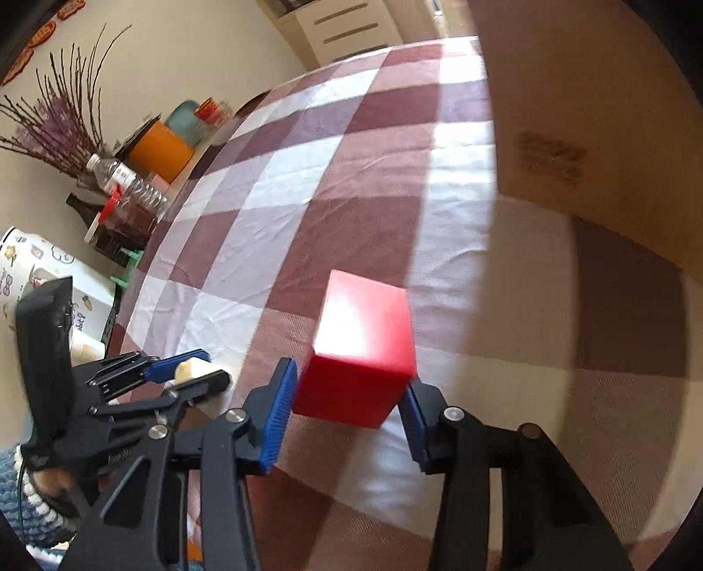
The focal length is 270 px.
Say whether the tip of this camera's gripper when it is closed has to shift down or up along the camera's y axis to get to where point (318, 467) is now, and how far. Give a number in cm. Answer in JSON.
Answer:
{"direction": "down", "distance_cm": 6.0}

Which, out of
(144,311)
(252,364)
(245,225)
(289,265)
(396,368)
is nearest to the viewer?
(396,368)

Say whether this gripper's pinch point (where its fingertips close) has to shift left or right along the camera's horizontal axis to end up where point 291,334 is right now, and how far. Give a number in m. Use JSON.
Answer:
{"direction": "left", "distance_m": 0.036}

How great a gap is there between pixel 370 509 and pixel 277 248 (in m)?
0.195

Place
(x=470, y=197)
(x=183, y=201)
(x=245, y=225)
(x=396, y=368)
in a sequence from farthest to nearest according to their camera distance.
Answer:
1. (x=183, y=201)
2. (x=245, y=225)
3. (x=470, y=197)
4. (x=396, y=368)

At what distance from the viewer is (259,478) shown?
0.137 m

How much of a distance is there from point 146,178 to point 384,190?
0.607 meters

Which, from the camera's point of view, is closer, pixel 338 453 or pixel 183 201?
pixel 338 453

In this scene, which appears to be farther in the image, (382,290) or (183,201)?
(183,201)

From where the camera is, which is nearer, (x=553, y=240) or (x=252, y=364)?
(x=553, y=240)

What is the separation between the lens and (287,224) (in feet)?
0.720

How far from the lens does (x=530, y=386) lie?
100mm

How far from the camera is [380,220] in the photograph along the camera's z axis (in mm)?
178

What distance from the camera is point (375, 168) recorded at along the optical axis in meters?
0.203

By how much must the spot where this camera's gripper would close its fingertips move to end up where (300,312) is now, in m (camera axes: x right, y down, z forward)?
(-0.030, -0.024, 0.046)

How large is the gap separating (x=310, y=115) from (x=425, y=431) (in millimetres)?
378

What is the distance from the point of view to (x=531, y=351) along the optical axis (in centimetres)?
10.6

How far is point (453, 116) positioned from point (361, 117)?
10.4 centimetres

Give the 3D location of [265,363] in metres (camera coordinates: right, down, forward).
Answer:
(-0.053, 0.047, 0.171)

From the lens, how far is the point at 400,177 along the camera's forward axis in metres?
0.188

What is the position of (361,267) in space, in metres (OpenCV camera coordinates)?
(0.010, -0.016, 0.169)

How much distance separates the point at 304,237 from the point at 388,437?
152mm

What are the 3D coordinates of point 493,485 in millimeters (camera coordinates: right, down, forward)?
(68, 89, 87)

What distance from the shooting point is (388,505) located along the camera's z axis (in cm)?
10.3

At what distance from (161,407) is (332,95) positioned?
16.32 inches

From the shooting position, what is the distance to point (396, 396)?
0.100 m

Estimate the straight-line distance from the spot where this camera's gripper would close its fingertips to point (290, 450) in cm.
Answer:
6.6
